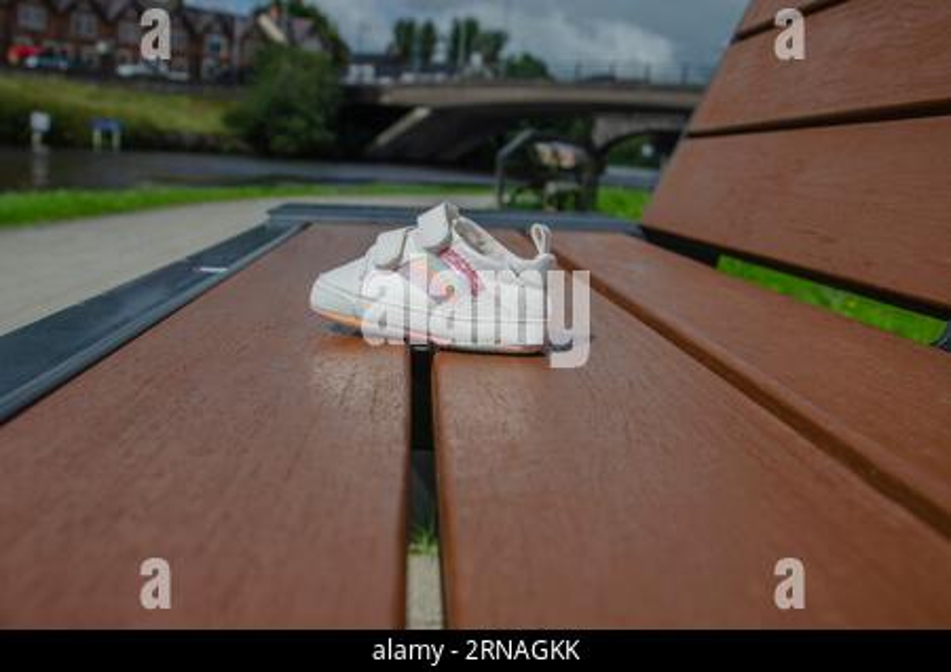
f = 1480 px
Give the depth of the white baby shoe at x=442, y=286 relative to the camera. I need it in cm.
75.6 centimetres
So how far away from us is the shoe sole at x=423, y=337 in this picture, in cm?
76.4 centimetres
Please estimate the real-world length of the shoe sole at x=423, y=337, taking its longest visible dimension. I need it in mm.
122 millimetres
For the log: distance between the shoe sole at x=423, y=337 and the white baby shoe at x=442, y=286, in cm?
2.9 centimetres
